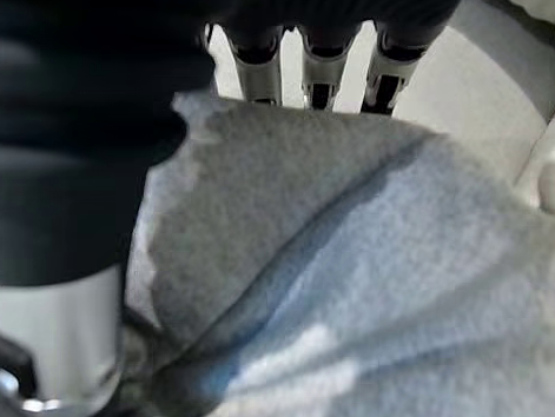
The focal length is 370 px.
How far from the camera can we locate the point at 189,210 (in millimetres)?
102

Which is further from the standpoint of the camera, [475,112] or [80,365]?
[475,112]

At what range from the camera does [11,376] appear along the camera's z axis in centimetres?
6.9

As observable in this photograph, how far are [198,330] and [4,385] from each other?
0.042m

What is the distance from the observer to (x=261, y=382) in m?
0.091

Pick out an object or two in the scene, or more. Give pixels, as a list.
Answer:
- cloth (422,302)

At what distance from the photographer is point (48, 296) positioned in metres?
0.061

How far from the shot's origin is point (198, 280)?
0.329 ft

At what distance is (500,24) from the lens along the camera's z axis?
0.382 metres

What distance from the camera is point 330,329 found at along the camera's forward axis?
0.302 ft

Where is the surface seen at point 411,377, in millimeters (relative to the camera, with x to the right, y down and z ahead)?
(31, 40, 86)

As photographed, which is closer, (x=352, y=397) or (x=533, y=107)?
(x=352, y=397)

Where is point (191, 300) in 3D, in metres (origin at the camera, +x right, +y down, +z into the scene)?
(-0.023, 0.025, 0.100)

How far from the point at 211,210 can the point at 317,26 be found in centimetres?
5.3

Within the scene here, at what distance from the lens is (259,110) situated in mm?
109

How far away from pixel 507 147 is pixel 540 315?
35.4 cm

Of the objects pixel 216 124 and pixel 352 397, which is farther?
pixel 216 124

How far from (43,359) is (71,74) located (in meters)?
0.051
